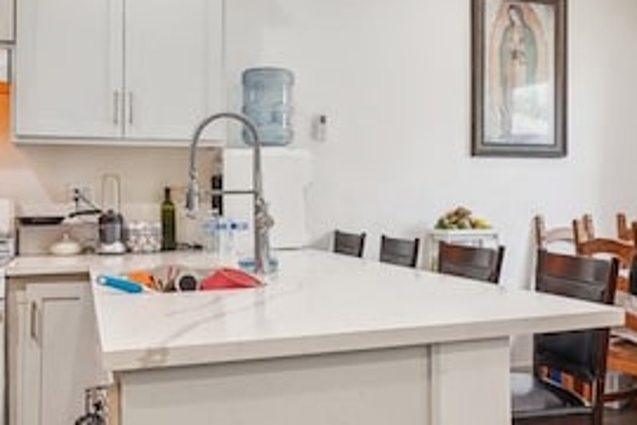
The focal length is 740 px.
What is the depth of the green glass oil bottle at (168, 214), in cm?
358.4
